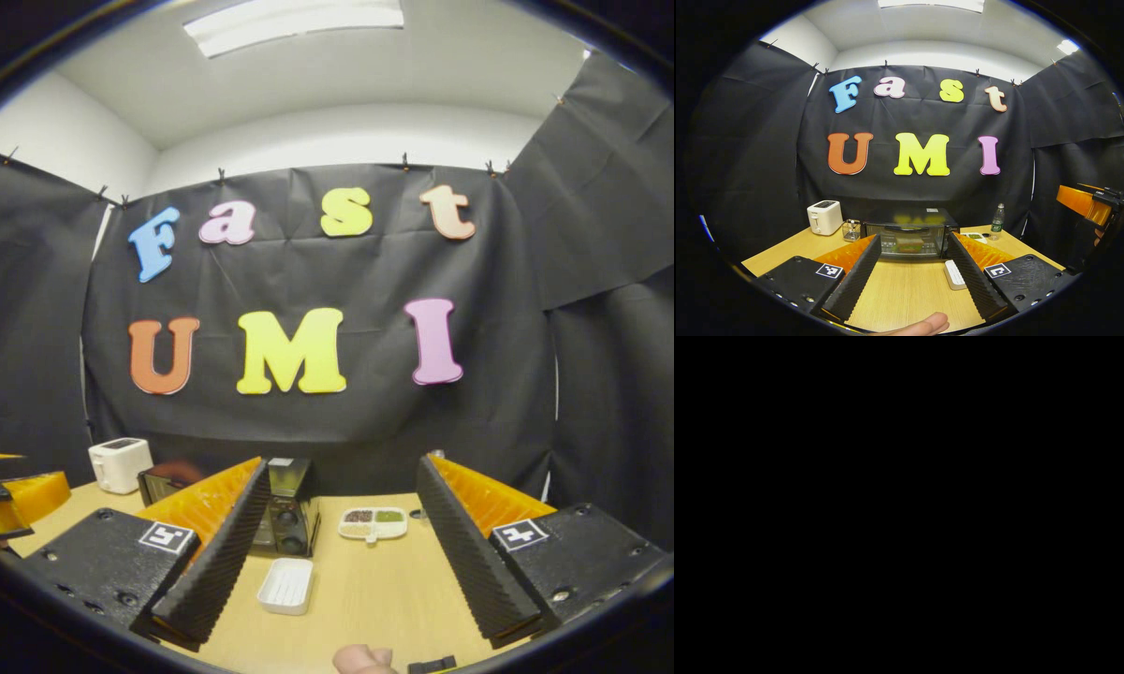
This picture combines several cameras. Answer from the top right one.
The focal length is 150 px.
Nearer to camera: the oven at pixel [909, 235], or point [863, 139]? oven at pixel [909, 235]
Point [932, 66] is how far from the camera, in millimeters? 863
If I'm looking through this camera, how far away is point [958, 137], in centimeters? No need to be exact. 84
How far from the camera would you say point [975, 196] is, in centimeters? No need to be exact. 83
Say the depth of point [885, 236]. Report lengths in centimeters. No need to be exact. 45
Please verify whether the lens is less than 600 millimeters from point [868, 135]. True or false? false
